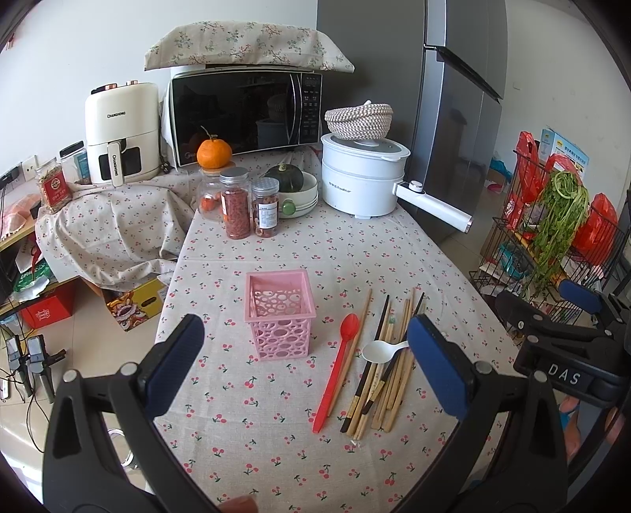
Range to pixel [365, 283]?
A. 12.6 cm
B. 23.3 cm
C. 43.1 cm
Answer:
C
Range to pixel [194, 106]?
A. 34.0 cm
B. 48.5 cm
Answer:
B
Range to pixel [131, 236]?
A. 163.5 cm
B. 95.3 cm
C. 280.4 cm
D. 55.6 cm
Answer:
D
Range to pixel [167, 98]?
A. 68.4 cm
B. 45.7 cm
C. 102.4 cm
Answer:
B
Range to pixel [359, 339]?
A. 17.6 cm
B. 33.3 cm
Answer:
B
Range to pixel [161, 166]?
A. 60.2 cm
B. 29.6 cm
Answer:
A
